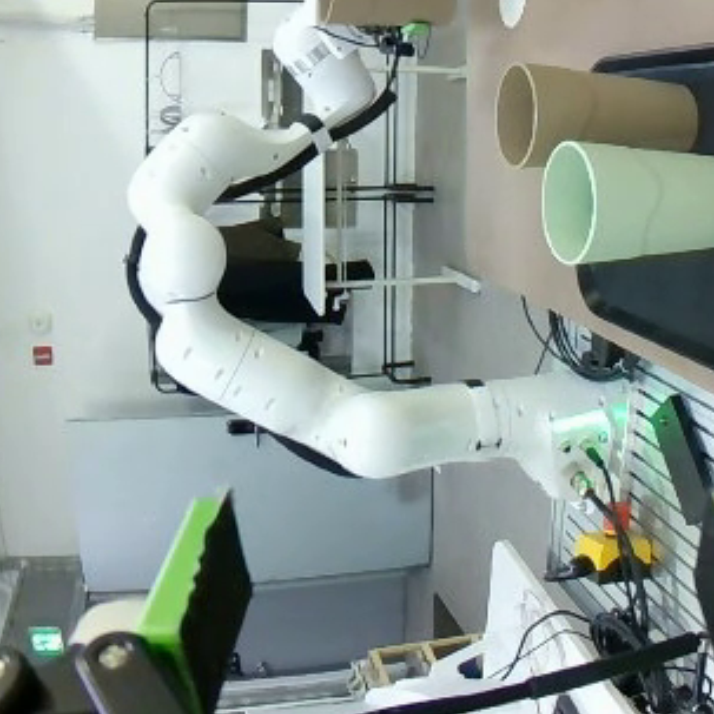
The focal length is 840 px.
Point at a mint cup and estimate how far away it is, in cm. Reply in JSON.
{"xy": [616, 201], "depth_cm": 55.0}
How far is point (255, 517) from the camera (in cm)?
426.4
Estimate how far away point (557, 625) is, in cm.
117.5
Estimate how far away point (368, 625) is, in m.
4.640
